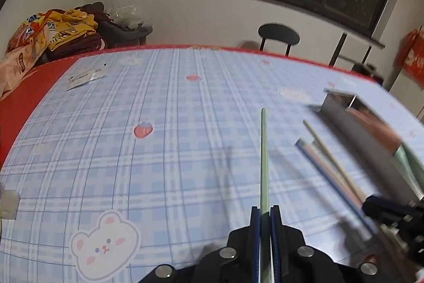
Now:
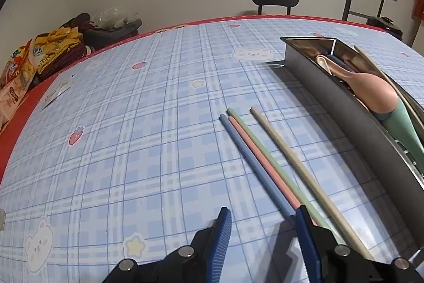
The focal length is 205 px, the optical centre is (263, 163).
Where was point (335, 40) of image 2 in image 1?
[355, 96]
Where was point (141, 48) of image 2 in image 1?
[185, 60]
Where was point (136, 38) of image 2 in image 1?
[171, 47]
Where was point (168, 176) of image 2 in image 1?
[274, 181]
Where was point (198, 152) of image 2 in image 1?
[290, 167]
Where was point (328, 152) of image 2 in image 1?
[363, 176]
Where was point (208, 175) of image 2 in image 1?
[303, 183]
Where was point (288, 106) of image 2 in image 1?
[334, 143]
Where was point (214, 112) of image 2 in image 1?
[289, 139]
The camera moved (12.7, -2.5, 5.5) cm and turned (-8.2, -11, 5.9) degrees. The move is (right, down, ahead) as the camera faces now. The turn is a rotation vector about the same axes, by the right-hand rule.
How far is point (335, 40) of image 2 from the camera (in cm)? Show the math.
In image 1: (355, 96)
Lens distortion: too large to triangulate
Estimated depth: about 24.9 cm
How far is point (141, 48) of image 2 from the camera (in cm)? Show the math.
In image 1: (185, 60)
Lens distortion: too large to triangulate
Estimated depth: about 31.2 cm
